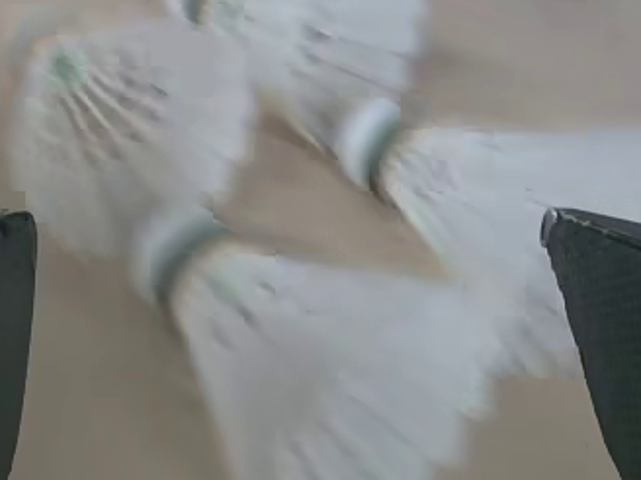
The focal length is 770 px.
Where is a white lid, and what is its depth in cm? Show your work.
Location: (362, 129)
Endpoints: (347, 173), (380, 98)
Span in pixels = √((380 - 347)² + (173 - 98)²) = 82 px
Real span ≈ 2.4 cm
Distance from the camera = focal length · real span / span in pixels = 770 · 2.4 / 82 = 22.5 cm
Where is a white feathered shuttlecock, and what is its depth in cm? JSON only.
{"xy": [344, 379], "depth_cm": 15.7}
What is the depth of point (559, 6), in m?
0.319
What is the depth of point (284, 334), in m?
0.162
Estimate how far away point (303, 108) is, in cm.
22.8
